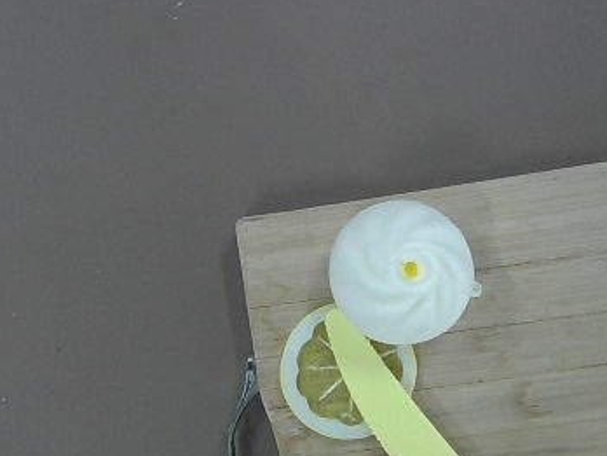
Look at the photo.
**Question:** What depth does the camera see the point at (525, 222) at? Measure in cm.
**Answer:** about 35.6cm

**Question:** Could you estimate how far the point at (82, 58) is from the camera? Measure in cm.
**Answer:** about 37.9cm

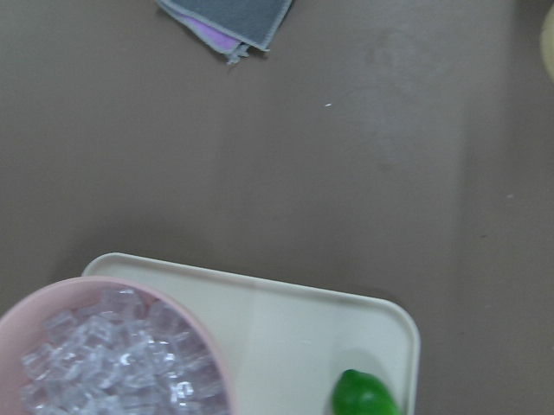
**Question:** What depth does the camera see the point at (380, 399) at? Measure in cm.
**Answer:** about 30.2cm

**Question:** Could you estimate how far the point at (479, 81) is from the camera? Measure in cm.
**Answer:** about 37.7cm

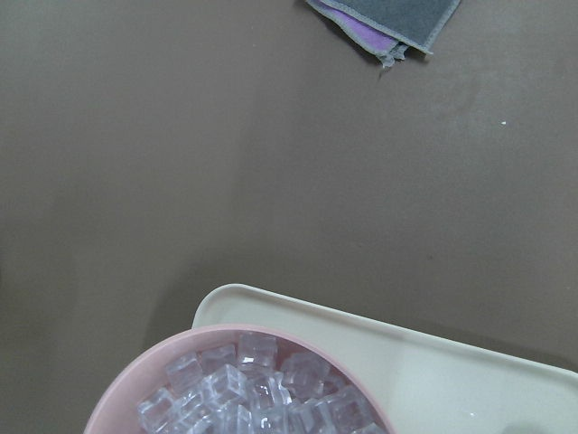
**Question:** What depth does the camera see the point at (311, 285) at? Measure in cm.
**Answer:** about 34.3cm

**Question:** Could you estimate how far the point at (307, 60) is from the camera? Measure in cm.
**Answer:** about 37.5cm

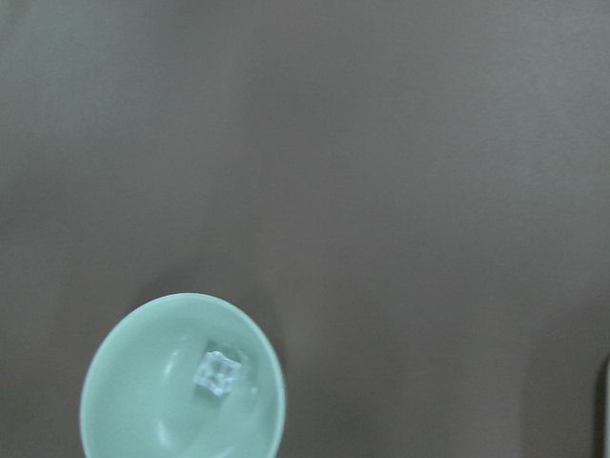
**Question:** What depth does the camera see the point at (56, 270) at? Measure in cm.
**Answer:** about 37.6cm

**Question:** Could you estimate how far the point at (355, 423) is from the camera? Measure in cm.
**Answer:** about 29.3cm

